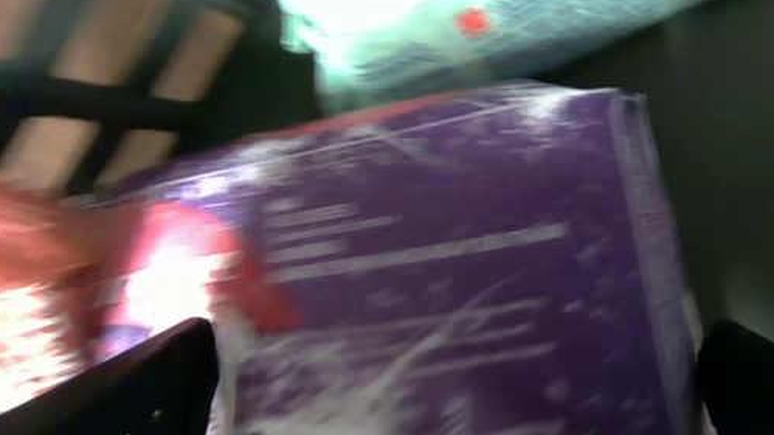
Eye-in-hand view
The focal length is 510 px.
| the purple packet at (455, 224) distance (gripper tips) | 0.028 metres |
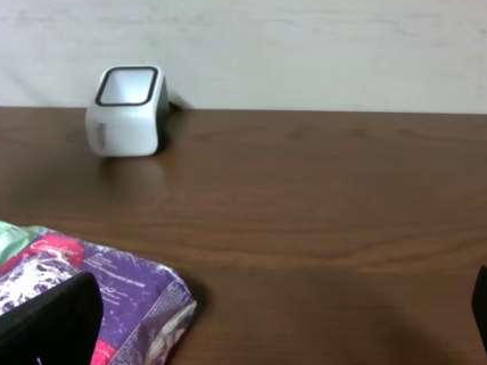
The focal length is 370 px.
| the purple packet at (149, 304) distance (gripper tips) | 0.155 metres |
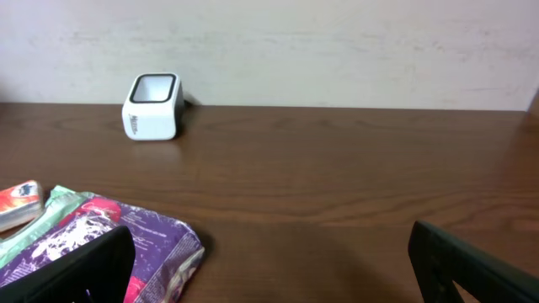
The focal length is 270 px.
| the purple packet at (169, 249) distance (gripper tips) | 0.155 metres |
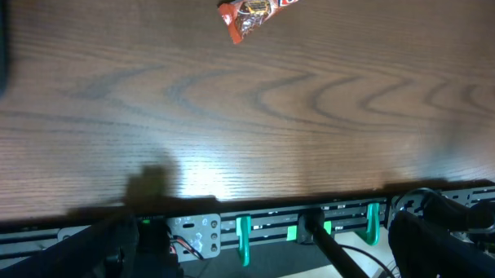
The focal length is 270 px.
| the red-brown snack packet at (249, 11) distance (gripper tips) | 0.318 metres |
